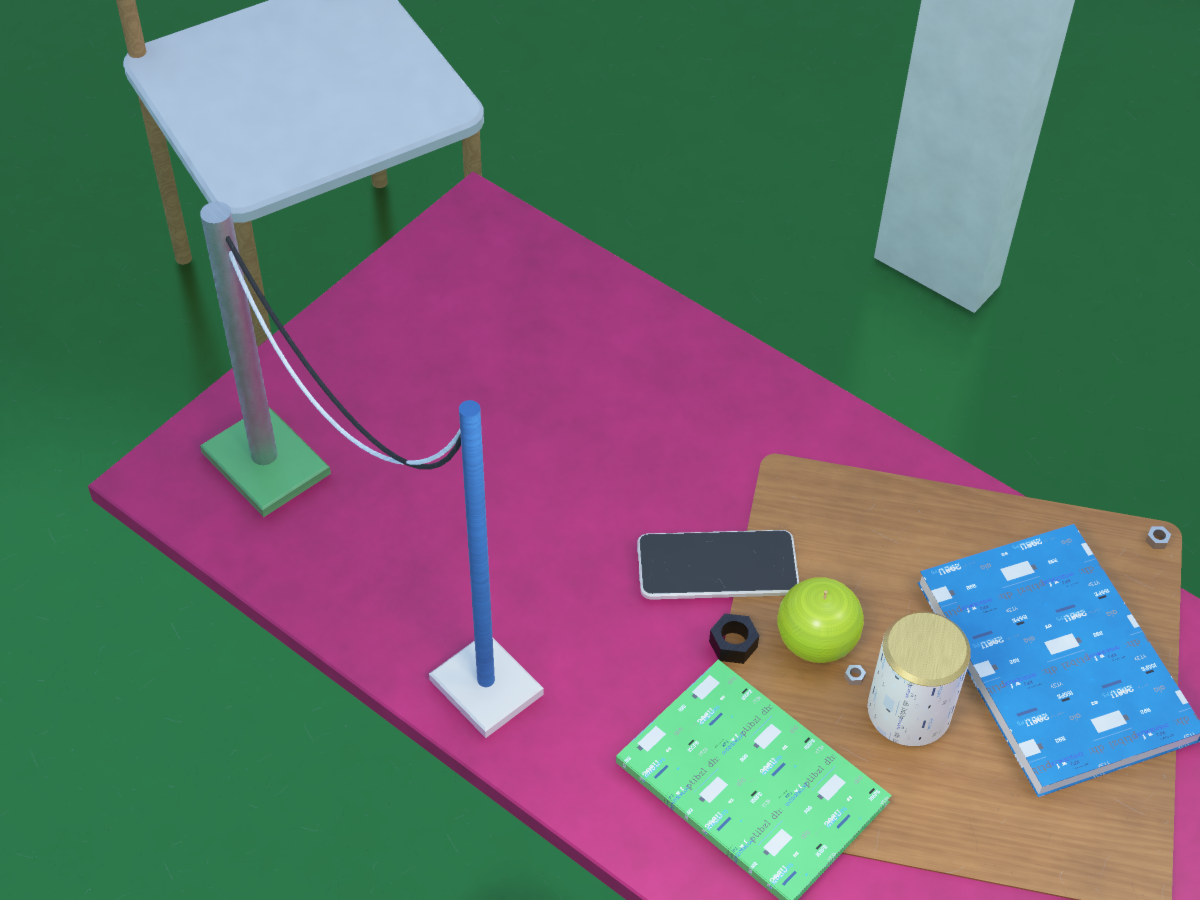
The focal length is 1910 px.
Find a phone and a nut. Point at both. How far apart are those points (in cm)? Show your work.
Phone: at (716, 564), depth ~ 177.6 cm
Nut: at (1160, 533), depth ~ 181.0 cm
Offset across the image ~ 42.4 cm
Depth offset = 181.0 - 177.6 = 3.4 cm
Distance = sqrt(offset across the image**2 + depth offset**2) = sqrt(42.4**2 + 3.4**2) = 42.5 cm
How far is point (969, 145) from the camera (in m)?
3.023
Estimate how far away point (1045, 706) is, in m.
1.674
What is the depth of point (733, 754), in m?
1.648
